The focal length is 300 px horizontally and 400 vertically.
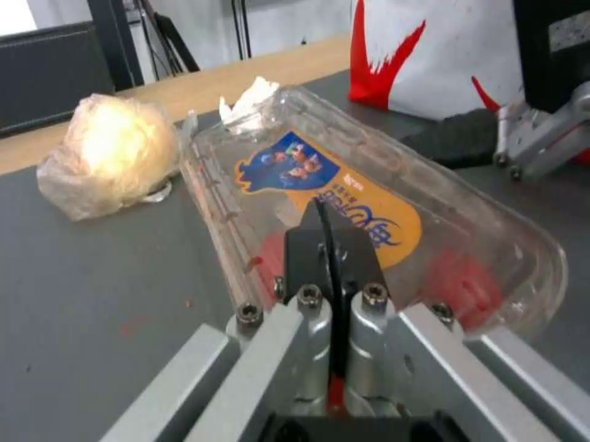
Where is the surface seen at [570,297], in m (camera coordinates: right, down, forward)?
(0.126, 0.027, 0.134)

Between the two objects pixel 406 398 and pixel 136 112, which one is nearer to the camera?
pixel 406 398

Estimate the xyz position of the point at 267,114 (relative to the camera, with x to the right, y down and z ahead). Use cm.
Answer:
(-2.7, -8.0, 30.0)

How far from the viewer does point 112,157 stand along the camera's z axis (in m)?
0.223

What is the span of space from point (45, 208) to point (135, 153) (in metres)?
0.103

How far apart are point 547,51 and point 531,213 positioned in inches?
3.47

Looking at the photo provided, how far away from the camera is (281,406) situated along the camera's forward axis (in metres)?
0.075

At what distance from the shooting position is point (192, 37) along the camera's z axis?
9.003ft

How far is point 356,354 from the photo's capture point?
95mm

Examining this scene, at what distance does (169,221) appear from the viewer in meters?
0.218

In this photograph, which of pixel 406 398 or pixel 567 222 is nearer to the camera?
pixel 406 398

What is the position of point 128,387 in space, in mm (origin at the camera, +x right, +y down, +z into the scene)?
(-74, 56, 132)

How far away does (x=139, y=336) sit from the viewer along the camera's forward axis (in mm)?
150

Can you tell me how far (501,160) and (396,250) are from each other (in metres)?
0.064

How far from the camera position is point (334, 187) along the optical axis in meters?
0.229

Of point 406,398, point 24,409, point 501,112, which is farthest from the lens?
point 501,112

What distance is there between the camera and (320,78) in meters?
0.433

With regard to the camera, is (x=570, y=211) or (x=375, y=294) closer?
(x=375, y=294)

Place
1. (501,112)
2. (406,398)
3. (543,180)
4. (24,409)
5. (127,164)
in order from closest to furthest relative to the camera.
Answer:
(406,398) → (24,409) → (501,112) → (543,180) → (127,164)

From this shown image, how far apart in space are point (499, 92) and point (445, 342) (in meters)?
0.192

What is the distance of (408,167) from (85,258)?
0.774 ft

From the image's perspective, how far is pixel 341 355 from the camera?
0.339ft

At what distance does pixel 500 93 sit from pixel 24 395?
30.5 centimetres
